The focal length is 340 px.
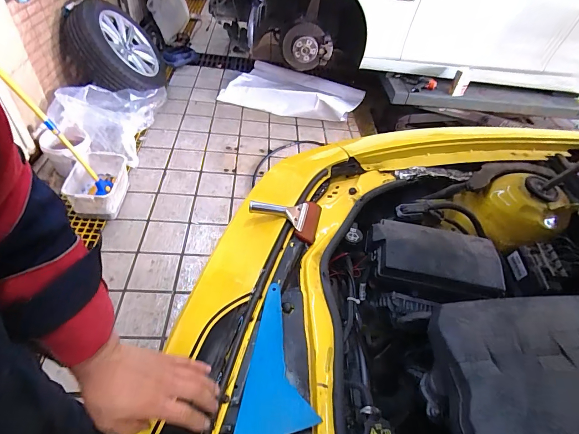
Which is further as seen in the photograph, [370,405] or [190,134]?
[190,134]

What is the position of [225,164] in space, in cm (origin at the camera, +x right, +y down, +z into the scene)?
(-42.7, -35.3, 225.2)

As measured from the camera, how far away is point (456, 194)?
0.945 meters

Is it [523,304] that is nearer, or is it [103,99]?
[523,304]

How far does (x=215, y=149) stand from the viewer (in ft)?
7.846

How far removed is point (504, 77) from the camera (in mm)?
2366

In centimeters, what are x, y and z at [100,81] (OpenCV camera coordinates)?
(-138.5, -99.1, 246.8)

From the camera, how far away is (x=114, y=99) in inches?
94.58

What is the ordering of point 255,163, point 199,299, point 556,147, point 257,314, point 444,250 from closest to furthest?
1. point 257,314
2. point 444,250
3. point 556,147
4. point 199,299
5. point 255,163

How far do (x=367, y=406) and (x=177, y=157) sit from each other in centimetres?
210.0

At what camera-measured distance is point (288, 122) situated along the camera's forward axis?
8.840 feet

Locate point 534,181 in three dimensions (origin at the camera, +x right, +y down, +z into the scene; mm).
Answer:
(640, -92, 883)

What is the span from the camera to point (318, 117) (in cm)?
268.3

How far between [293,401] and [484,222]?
0.671m

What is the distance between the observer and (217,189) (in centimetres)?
210.5

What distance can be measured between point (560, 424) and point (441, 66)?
8.191 feet

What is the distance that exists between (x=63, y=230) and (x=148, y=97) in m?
2.490

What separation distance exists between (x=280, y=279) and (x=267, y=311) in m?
0.075

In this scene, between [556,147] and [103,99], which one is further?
[103,99]

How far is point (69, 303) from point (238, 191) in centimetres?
171.2

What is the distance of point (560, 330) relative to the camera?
0.618 meters

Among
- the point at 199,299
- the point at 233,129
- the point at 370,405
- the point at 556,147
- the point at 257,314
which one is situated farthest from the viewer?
the point at 233,129

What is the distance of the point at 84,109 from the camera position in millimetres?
2148
